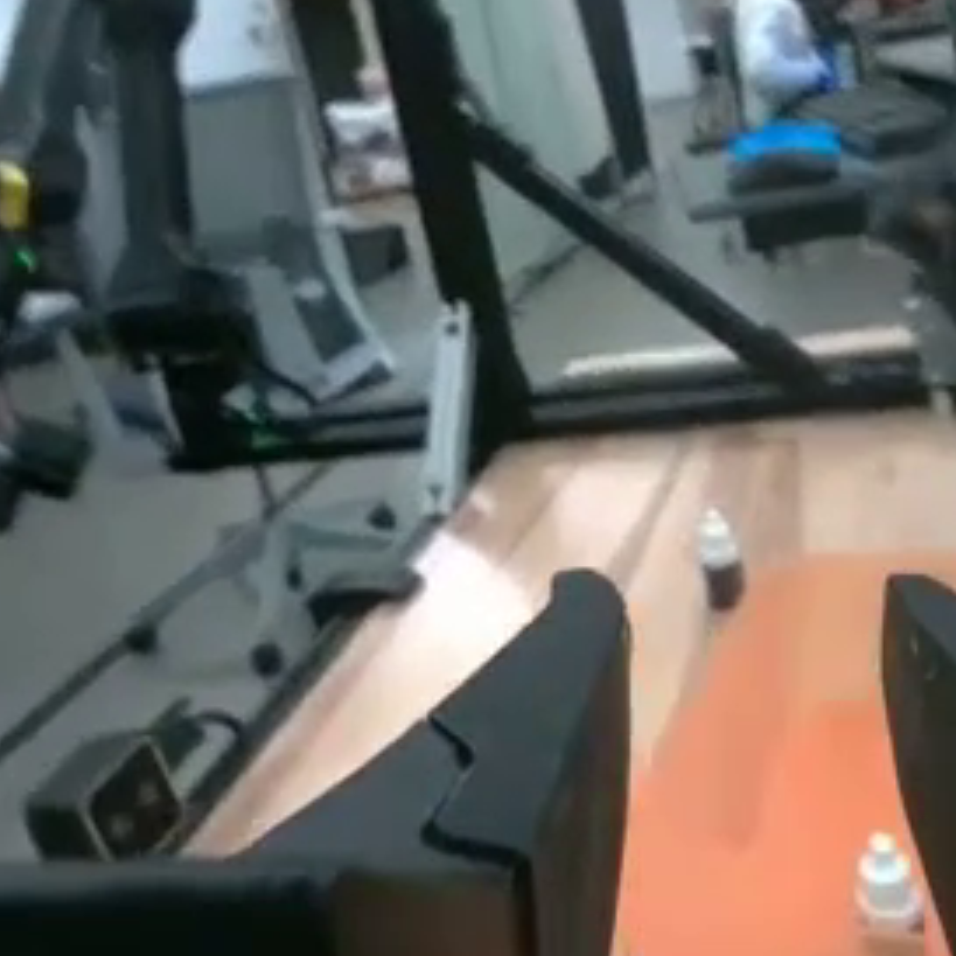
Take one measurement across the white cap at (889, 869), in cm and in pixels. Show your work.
Real size: about 2.5 cm
Opposite edges: (889, 838), (889, 926)
Size in the image = 926 - 838 = 88 px
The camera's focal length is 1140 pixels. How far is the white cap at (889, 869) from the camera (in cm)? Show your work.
Distance = focal length * real size / size in the image = 1140 * 2.5 / 88 = 32.4 cm
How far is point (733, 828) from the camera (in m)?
0.401
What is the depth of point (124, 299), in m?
0.819
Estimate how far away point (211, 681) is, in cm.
231.0
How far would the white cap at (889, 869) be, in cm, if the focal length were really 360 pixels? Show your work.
Distance = focal length * real size / size in the image = 360 * 2.5 / 88 = 10.2 cm
